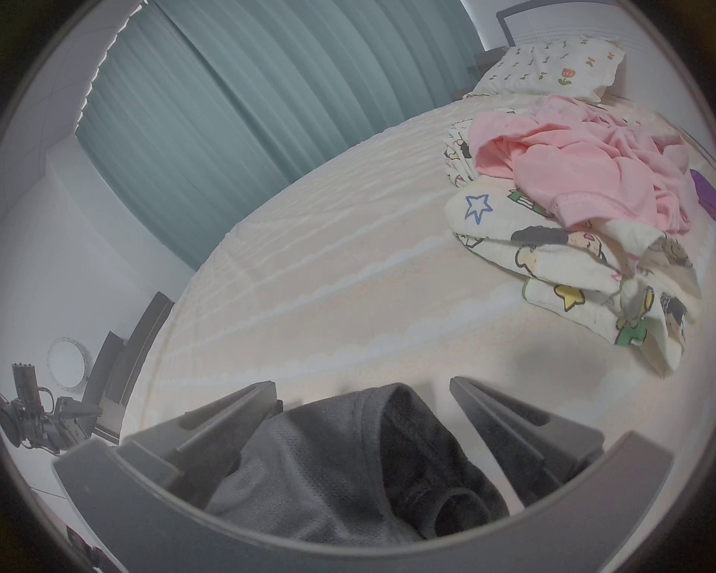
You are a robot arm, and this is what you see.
distance from camera to the surface at column 530, row 321?
The surface at column 530, row 321 sits about 8.6 centimetres away.

Checking: how far is the surface at column 226, row 142 from my camera right now?
That's 100.8 centimetres.

Tell me which of the surface at column 234, row 149 and the surface at column 319, row 210 is more distant from the lens.
It would be the surface at column 234, row 149.

Estimate how far from the lens the surface at column 477, row 128 is.
13.4 centimetres.

Let me know the depth of the surface at column 461, row 293.
I'd estimate 12.0 centimetres.

How far away does the surface at column 283, row 185 sit from the point where this was shot?
Somewhere near 129.3 centimetres.

